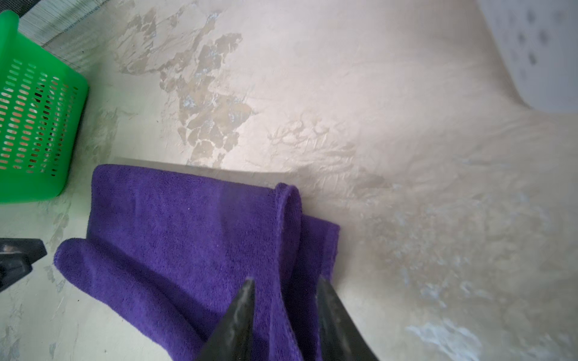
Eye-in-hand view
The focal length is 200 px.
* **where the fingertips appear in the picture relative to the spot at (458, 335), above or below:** above
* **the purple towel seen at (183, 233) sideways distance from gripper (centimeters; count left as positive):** +9
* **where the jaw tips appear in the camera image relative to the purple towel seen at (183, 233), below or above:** below
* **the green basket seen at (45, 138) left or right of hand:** left
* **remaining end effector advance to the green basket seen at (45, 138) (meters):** 0.22
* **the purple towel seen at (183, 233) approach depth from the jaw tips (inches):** 3
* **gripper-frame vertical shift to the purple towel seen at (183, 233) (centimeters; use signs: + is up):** -4
